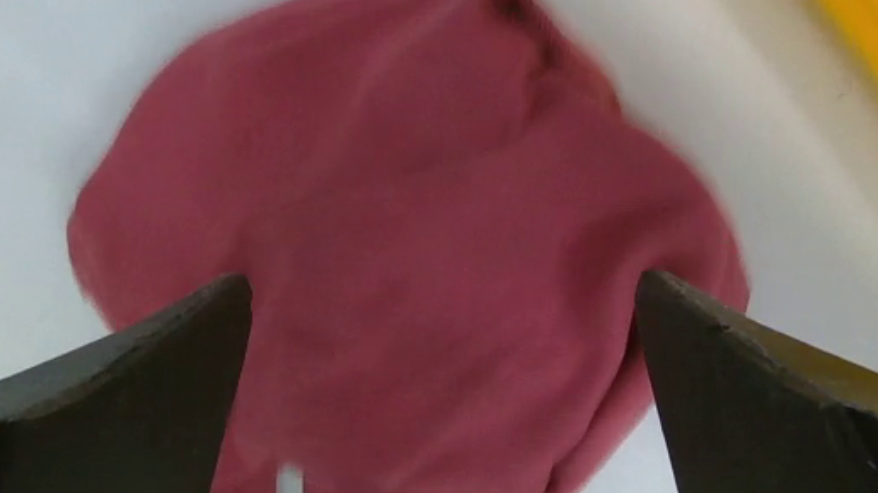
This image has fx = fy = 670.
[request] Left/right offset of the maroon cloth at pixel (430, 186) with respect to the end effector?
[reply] Left: 0.4 cm.
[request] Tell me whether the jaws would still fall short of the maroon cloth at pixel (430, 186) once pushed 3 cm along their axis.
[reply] Yes.
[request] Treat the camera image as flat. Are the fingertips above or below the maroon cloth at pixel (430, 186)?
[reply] Below.
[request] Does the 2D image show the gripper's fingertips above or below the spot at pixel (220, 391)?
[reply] Above.
